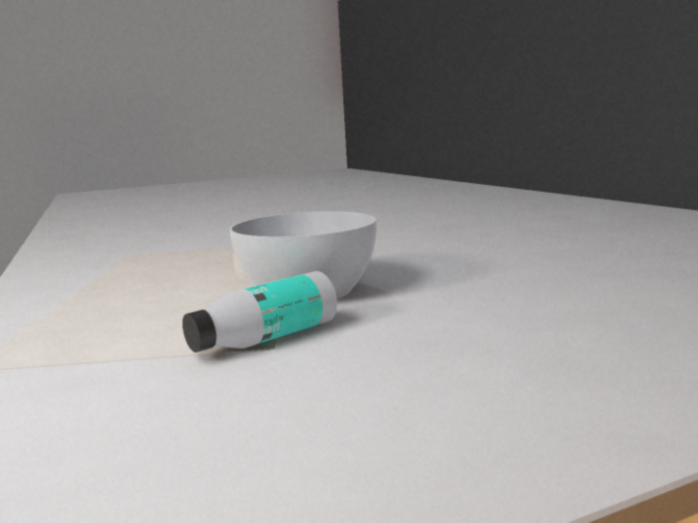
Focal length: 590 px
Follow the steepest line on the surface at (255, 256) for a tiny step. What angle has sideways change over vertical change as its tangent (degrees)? 10°
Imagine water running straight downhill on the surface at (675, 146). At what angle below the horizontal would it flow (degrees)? 90°
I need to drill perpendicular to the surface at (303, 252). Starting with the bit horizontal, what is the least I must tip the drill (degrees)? 8°
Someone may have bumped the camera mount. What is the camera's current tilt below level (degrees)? 13°
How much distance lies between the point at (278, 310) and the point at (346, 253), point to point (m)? 0.11 metres
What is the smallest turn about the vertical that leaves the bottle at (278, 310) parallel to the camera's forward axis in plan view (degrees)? 51°
